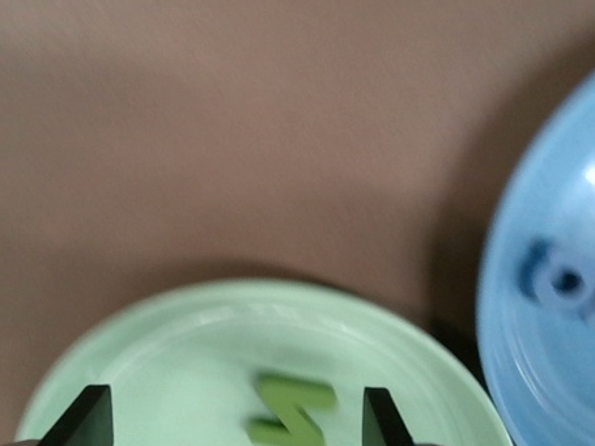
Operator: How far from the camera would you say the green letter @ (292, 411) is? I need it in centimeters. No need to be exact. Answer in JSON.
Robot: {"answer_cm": 20}
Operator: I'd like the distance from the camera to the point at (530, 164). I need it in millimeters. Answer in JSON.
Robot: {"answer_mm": 165}
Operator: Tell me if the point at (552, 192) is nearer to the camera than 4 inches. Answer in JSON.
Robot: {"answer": false}
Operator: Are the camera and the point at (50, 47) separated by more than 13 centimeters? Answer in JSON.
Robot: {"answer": true}
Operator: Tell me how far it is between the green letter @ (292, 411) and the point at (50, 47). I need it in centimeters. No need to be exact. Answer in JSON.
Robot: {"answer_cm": 17}
